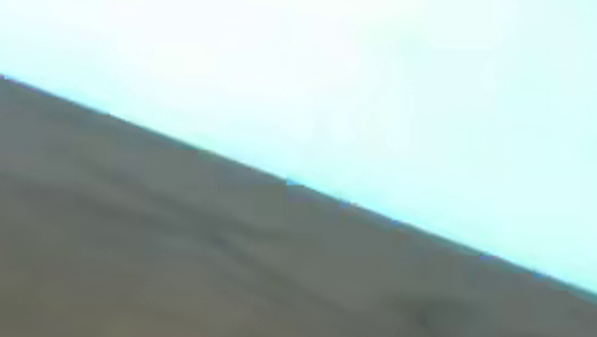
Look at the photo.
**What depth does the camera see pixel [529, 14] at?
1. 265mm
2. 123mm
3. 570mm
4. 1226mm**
3

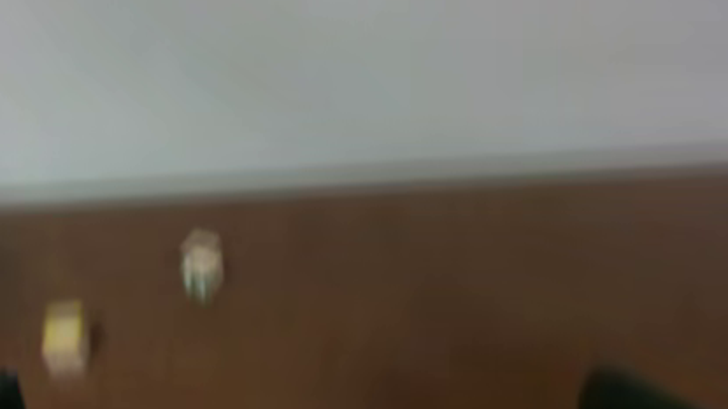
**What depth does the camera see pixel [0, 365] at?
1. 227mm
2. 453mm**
2

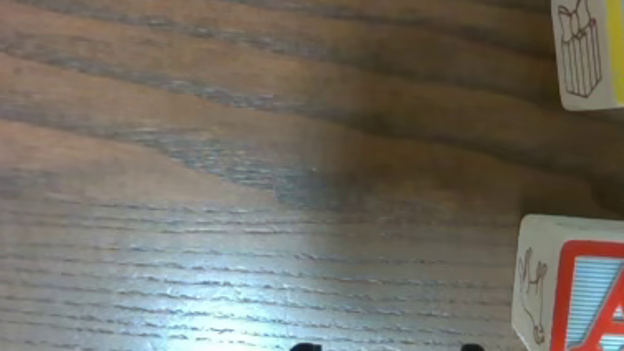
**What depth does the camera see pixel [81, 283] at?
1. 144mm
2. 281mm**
1

